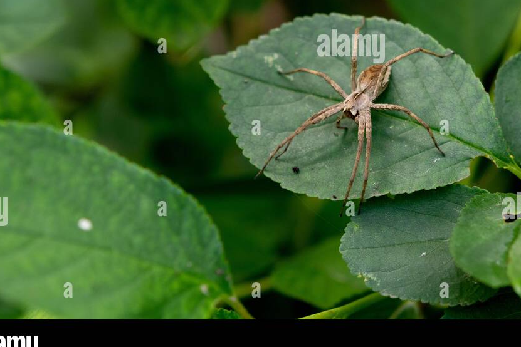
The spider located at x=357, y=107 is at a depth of 18.0 cm.
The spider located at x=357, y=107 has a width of 4.2 cm.
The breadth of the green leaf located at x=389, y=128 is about 3.6 cm.
